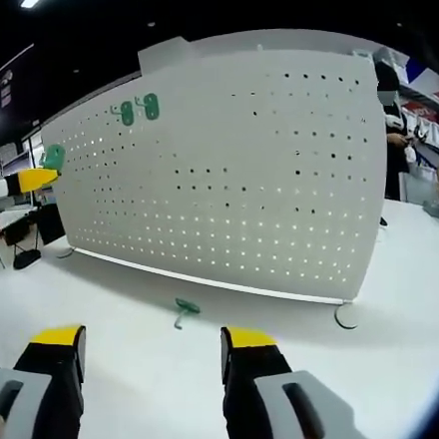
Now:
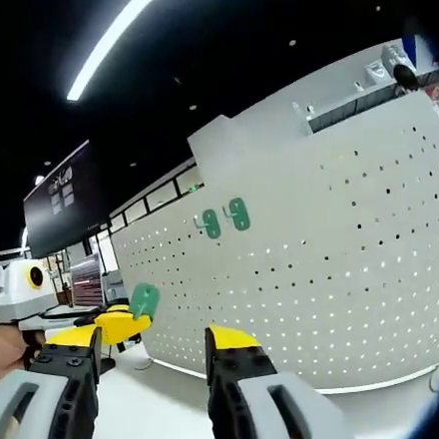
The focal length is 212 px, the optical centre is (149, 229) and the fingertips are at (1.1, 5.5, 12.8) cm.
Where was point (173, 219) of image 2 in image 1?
[95, 108]
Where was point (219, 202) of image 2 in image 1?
[136, 95]
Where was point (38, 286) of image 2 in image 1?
out of view
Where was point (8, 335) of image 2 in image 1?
out of view
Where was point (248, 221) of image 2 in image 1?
[158, 113]
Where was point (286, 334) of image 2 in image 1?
[200, 234]
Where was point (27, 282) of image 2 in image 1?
out of view
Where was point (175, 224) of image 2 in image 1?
[96, 113]
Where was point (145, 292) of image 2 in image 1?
[55, 152]
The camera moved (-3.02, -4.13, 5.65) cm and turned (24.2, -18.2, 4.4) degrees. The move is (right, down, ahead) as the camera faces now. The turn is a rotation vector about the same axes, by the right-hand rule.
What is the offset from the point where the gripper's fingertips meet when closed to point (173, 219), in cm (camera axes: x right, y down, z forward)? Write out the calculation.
In image 1: (95, 108)
Lens distortion: too large to triangulate
Depth by eye ≈ 37.6 cm
Right of the camera ≈ 4.1 cm
Down from the camera ≈ -1.8 cm
Offset = (right, down, depth) − fingertips = (4.1, -1.8, 37.6) − (1.1, 5.5, 12.8) = (3.0, -7.3, 24.8) cm
Would closing now pinch that exact spot? no
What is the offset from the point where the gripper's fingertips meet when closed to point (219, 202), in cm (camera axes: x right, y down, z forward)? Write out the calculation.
In image 1: (136, 95)
Lens distortion: too large to triangulate
Depth by eye ≈ 29.7 cm
Right of the camera ≈ 10.1 cm
Down from the camera ≈ -4.0 cm
Offset = (right, down, depth) − fingertips = (10.1, -4.0, 29.7) − (1.1, 5.5, 12.8) = (9.0, -9.5, 16.9) cm
Would closing now pinch that exact spot? no
